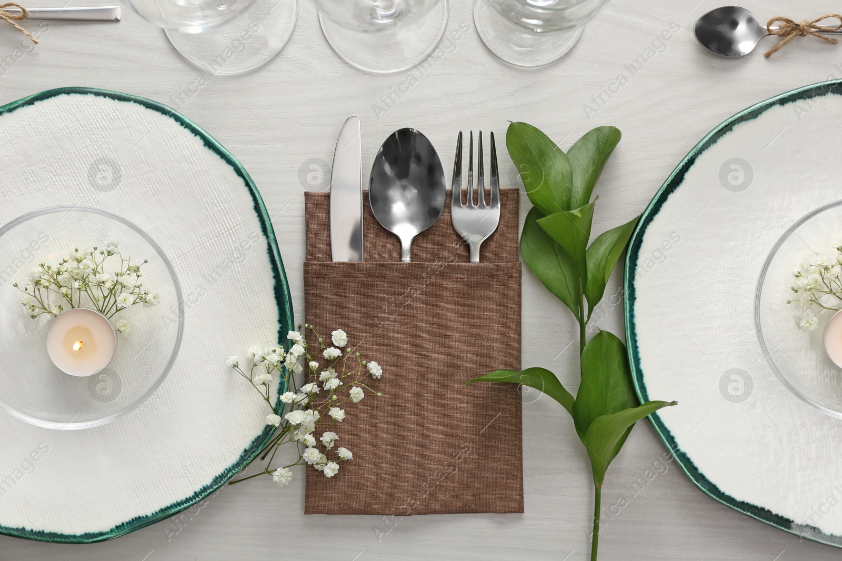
What gripper opening do I need for the stainless steel knife @ column 347, row 196? Report lengths in centimetres. -> About 2 centimetres, judging by the image.
How wide is the lit tea light candle @ column 81, row 342 where the fingers would close on it? Report lengths in centimetres. -> Approximately 4 centimetres.
Determine the length of the brown linen napkin @ column 423, row 368. Report lengths in centimetres. -> around 18 centimetres
Check whether the width of the brown linen napkin @ column 423, row 368 is under 16 centimetres. (yes/no) -> yes
width of the baby's breath sprig @ column 306, row 398? Report lengths in centimetres. -> I'd say 8 centimetres.
I'd like to know the width of the silver fork @ column 479, row 211. Report lengths in centimetres. -> That'd be about 3 centimetres.
